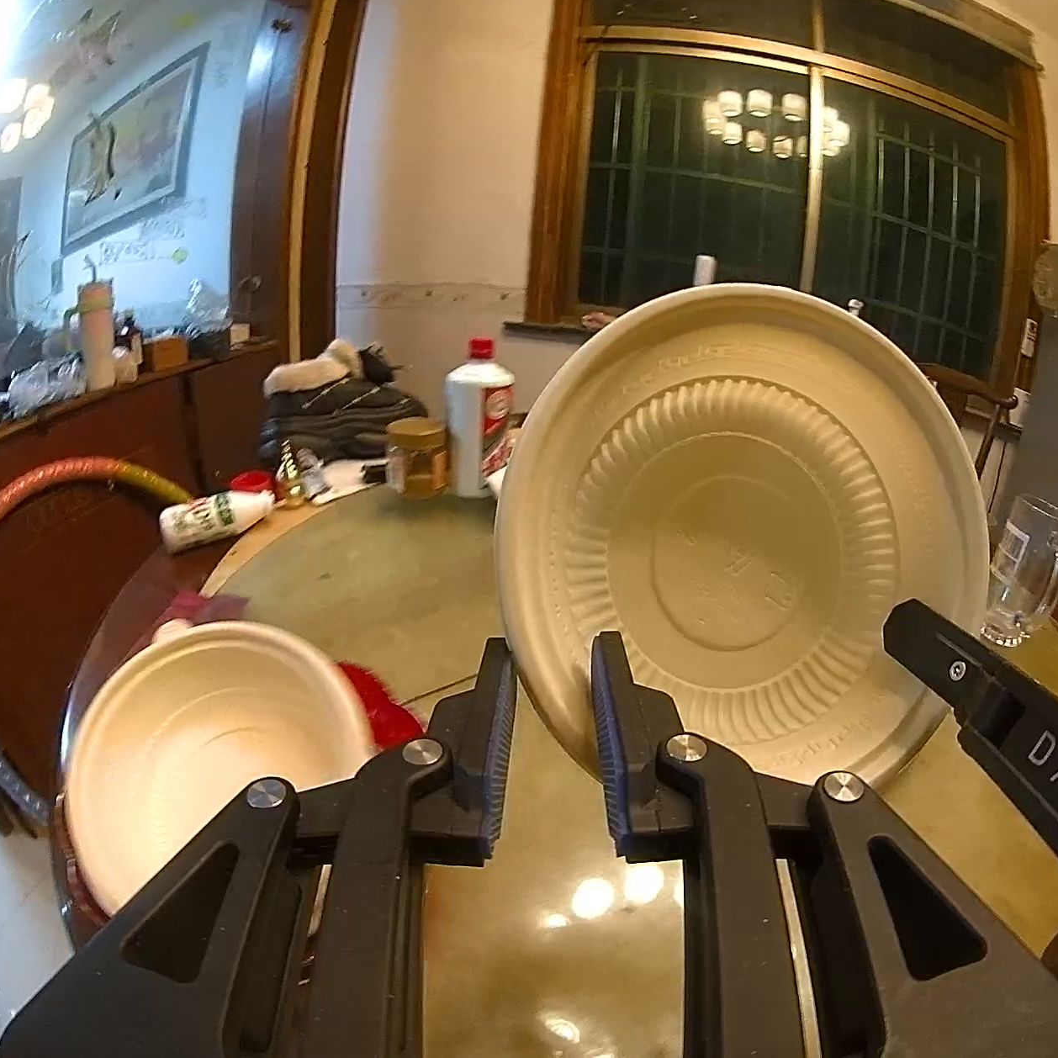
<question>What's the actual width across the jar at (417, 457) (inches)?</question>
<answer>Just about 2.9 inches.</answer>
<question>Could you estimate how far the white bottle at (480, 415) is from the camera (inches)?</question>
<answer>About 22.7 inches.</answer>
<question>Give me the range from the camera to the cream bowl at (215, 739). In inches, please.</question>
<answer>The cream bowl at (215, 739) sits about 7.8 inches away.</answer>
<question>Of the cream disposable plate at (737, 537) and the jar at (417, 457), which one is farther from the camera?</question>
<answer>Looks like the jar.</answer>
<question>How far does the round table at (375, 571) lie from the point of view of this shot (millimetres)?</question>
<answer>492 millimetres from the camera.</answer>
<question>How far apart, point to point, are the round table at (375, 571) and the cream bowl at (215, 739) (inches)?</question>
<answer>11.8 inches</answer>
